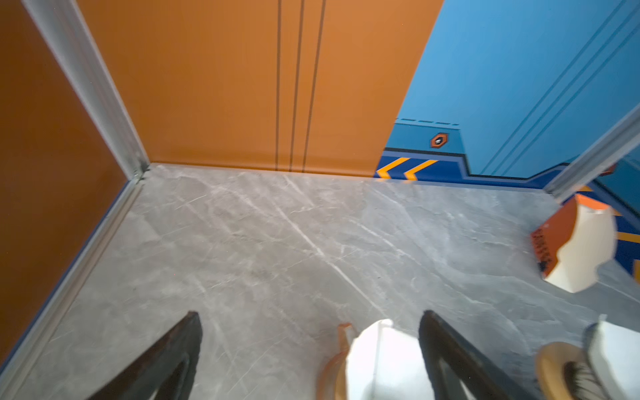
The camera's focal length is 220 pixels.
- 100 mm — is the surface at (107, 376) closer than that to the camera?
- no
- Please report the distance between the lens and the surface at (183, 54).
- 417 mm
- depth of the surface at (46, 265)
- 340 mm
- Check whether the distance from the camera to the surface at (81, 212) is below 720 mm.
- yes
